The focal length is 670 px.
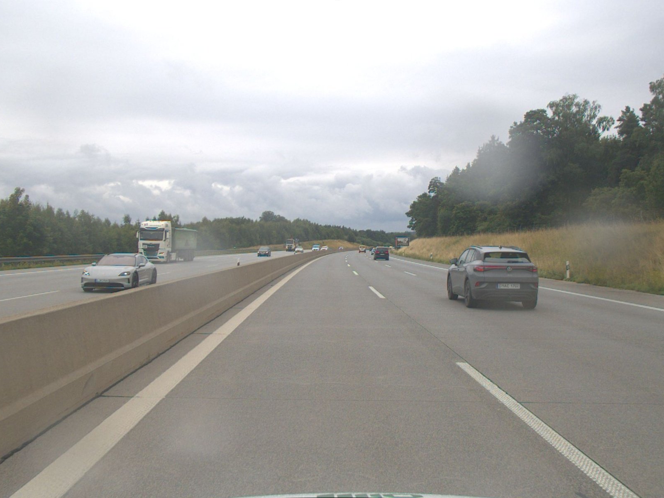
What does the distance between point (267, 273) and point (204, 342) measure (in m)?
17.0

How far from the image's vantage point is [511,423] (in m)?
5.98

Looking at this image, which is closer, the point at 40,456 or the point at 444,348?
the point at 40,456

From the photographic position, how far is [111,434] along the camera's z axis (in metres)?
5.42

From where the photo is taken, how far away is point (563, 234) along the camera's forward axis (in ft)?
185

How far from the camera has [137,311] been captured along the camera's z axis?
28.5 ft

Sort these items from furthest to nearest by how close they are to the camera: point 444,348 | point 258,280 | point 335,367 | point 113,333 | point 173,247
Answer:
point 173,247
point 258,280
point 444,348
point 335,367
point 113,333

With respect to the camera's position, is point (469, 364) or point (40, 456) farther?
point (469, 364)

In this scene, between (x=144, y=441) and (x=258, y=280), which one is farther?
(x=258, y=280)

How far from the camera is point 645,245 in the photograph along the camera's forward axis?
3819 centimetres

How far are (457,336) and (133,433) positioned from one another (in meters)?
7.35

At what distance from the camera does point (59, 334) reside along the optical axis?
609cm

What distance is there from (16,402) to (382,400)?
3.35 meters

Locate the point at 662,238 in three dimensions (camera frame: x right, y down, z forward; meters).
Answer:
(18.79, -0.59, 38.07)

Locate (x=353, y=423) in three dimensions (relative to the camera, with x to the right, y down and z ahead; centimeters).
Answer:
(19, 146, 587)

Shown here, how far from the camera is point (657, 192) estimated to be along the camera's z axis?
54.2 m

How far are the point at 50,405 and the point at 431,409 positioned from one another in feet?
11.2

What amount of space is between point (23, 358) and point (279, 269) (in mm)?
29190

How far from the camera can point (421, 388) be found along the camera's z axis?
7.42m

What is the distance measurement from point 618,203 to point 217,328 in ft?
206

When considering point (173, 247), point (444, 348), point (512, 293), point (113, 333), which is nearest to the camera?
point (113, 333)

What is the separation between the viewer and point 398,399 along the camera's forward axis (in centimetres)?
682

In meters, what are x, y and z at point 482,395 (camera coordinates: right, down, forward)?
(1.57, 1.46, 7.01)
